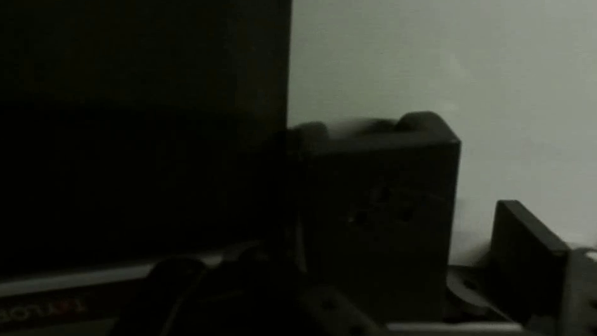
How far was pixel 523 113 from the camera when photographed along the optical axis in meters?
0.173

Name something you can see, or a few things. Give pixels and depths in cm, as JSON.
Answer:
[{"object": "flat black case marked IFIXIT", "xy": [123, 66], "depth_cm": 12.8}]

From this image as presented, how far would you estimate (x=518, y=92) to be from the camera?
169mm

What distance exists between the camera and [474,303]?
188mm

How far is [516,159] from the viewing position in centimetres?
18.3

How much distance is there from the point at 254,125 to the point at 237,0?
0.126ft

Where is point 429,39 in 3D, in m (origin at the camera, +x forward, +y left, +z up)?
(0.158, -0.045, 0.044)

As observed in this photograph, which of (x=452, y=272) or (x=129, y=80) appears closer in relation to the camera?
(x=129, y=80)

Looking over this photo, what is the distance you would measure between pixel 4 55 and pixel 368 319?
112 millimetres

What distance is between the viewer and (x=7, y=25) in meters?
0.118

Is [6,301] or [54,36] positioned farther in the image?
[6,301]

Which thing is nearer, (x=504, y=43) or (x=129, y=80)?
(x=129, y=80)

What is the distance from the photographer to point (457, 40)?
15.8cm

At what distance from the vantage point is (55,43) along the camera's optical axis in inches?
4.80

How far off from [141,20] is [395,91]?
0.089 meters

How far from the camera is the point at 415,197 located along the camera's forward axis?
0.136 meters

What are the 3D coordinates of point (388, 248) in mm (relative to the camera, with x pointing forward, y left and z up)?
(144, -28, -25)

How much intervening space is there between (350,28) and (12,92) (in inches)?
4.02
